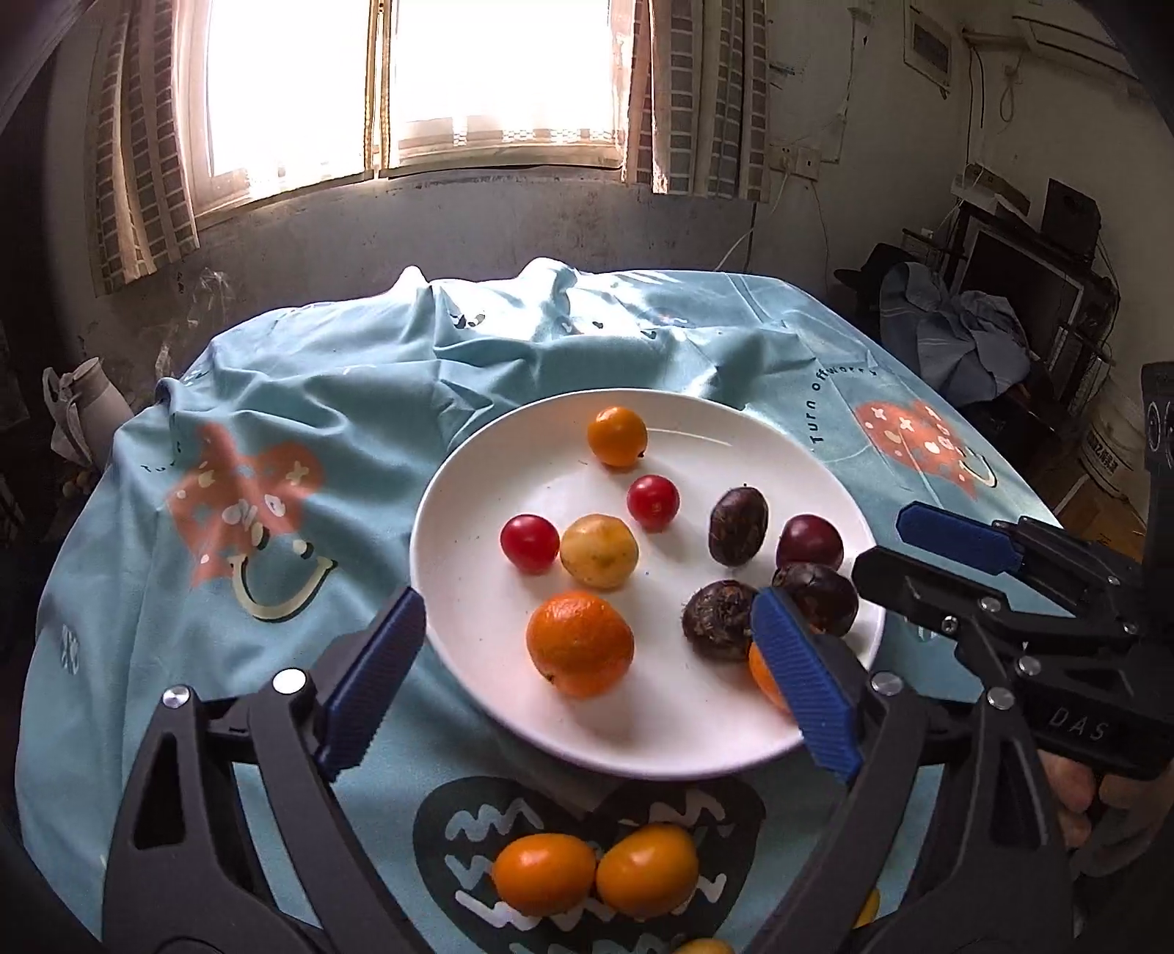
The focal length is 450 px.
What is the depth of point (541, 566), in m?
0.226
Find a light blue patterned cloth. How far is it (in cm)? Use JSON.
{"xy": [295, 452], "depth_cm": 25.8}
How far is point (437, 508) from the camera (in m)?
0.230
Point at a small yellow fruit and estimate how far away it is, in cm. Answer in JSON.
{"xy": [596, 551], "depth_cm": 21.4}
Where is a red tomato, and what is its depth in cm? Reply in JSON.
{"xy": [654, 501], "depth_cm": 24.5}
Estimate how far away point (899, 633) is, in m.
0.205
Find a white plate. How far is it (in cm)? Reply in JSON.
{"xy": [682, 717], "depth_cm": 17.4}
